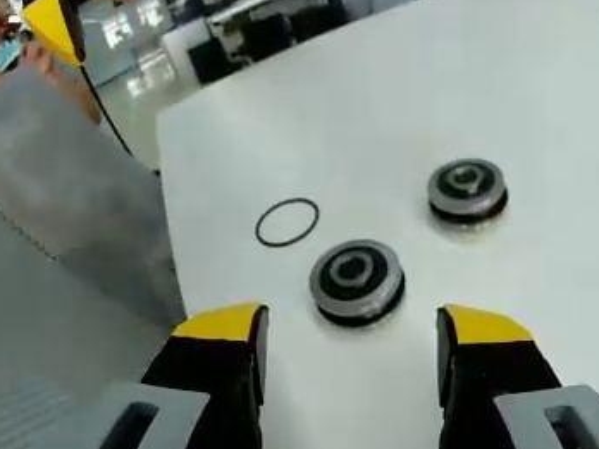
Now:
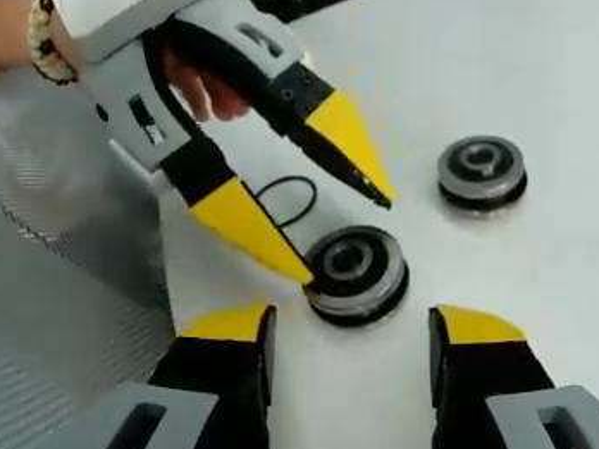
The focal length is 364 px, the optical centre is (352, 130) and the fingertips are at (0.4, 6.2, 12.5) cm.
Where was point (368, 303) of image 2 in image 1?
[370, 305]
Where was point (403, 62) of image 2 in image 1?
[394, 89]
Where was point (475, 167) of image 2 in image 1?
[462, 187]
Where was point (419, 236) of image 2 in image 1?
[412, 248]
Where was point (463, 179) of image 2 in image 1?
[451, 197]
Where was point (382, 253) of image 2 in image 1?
[382, 263]
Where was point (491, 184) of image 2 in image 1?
[476, 201]
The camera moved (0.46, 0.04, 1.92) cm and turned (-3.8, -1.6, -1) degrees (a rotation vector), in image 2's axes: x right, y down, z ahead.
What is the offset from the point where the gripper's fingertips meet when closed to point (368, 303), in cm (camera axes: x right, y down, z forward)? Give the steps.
In image 1: (370, 305)
Lens distortion: too large to triangulate
Depth: about 11.9 cm
Right of the camera: about 0.6 cm
Down from the camera: about 6.1 cm
Offset = (right, down, depth) - fingertips = (0.6, 6.1, 11.9) - (0.4, 6.2, 12.5) = (0.2, -0.1, -0.6) cm
If I closed now, would that point be between the fingertips? yes
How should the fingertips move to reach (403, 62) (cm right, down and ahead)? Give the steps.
In image 1: (394, 89)
Lens distortion: small
Corrected for the turn = (394, 89) rotated by (3.8, 1.6, 1) degrees = (406, 65)
Parallax in x = 406 - 403 = 3 px, too small to triangulate
Depth: about 33.3 cm
Right of the camera: about 4.8 cm
Down from the camera: about -6.3 cm
Offset = (right, down, depth) - fingertips = (4.8, -6.3, 33.3) - (0.4, 6.2, 12.5) = (4.4, -12.5, 20.8) cm
If I closed now, would that point be between the fingertips? no
